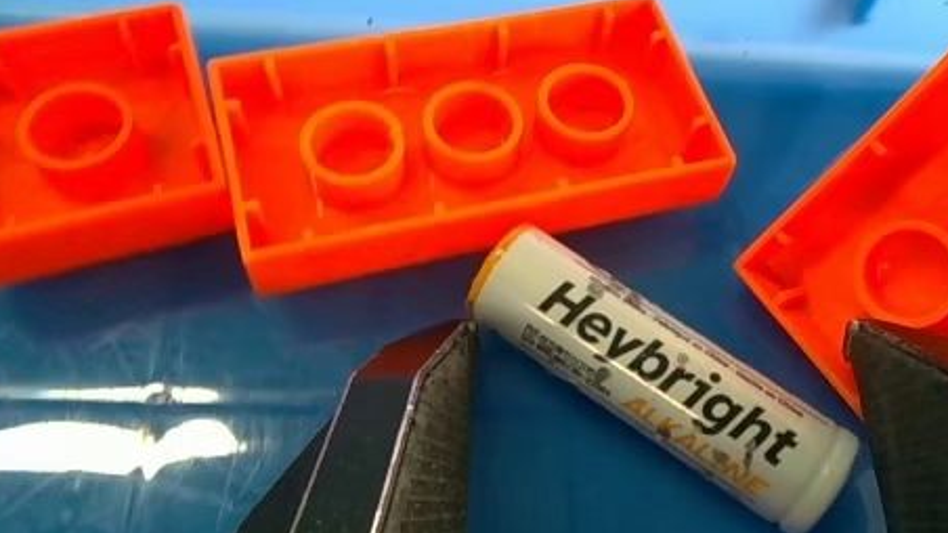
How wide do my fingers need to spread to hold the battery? 13 millimeters
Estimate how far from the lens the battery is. 97 millimeters
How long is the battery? 51 millimeters
